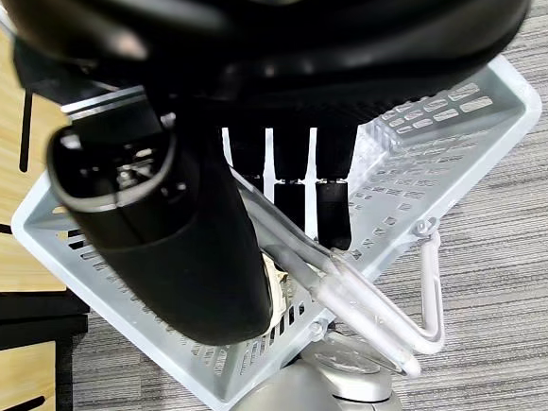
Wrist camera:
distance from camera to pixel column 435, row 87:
6.0 centimeters
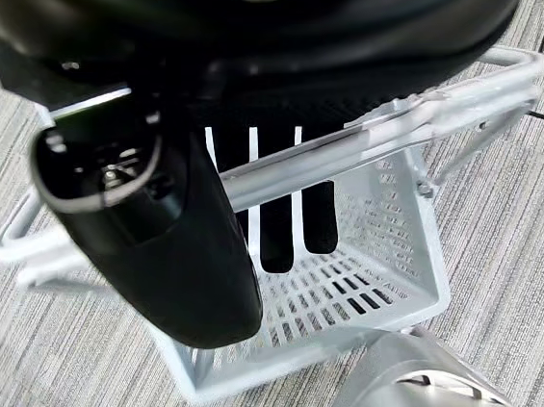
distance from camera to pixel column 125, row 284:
6.2 centimeters
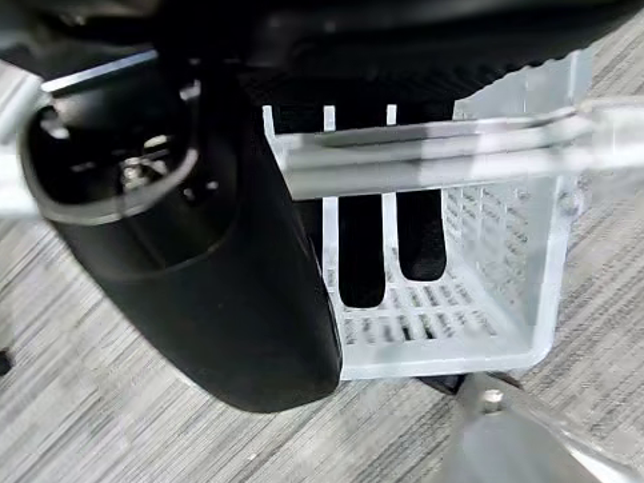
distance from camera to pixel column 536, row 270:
24.4 centimeters
